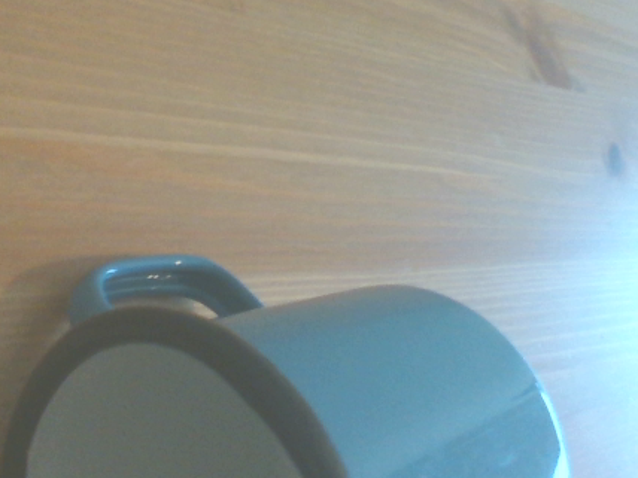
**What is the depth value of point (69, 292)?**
Point (69, 292) sits about 8.1 in away.

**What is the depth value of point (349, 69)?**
Point (349, 69) sits about 11.7 in away.

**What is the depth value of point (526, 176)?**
Point (526, 176) sits about 14.1 in away.

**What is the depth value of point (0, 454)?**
Point (0, 454) sits about 7.3 in away.

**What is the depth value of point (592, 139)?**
Point (592, 139) sits about 16.0 in away.

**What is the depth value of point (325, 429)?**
Point (325, 429) sits about 5.2 in away.

